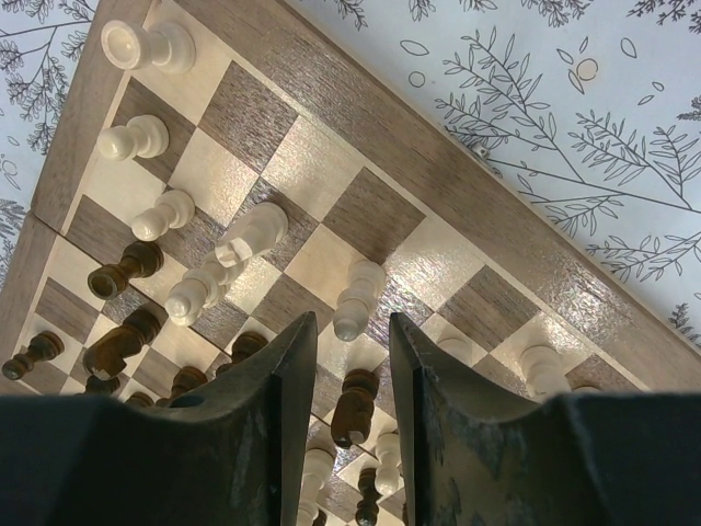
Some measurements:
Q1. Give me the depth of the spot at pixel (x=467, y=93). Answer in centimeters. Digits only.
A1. 16.8

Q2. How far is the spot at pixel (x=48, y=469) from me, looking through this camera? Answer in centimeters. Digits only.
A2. 3.0

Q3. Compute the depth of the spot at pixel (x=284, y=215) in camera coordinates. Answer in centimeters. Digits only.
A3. 17.4

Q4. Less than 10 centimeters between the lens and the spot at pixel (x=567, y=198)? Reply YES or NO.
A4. NO

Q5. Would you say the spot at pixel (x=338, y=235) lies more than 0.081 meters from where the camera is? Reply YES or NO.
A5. YES

